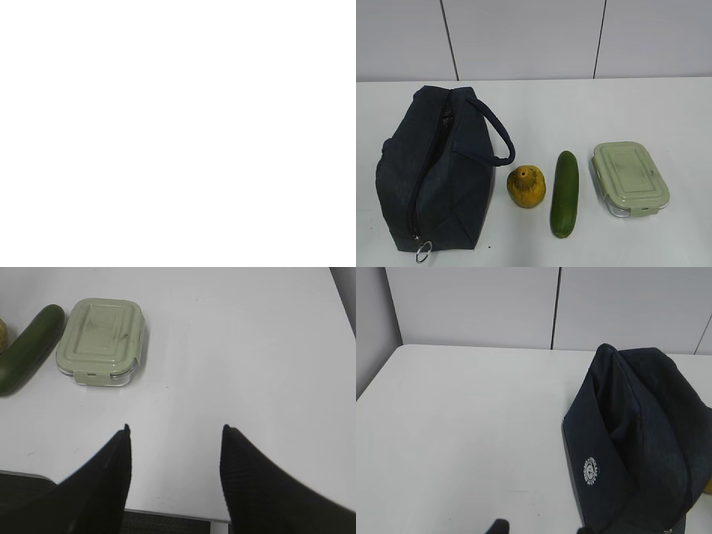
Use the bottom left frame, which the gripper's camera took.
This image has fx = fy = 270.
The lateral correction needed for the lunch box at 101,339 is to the left.
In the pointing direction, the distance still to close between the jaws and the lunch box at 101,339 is 26 centimeters.
